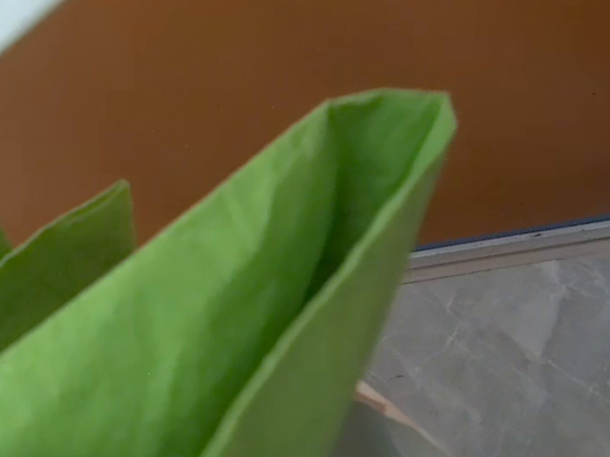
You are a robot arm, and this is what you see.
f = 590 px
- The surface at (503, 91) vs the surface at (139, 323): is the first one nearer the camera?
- no
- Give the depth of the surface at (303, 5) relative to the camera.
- Depth: 42.6 cm.
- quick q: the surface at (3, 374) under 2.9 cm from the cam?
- no
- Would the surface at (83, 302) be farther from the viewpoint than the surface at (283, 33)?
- no
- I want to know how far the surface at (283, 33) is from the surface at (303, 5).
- ~1.9 cm
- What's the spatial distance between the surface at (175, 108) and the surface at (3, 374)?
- roughly 40.5 cm
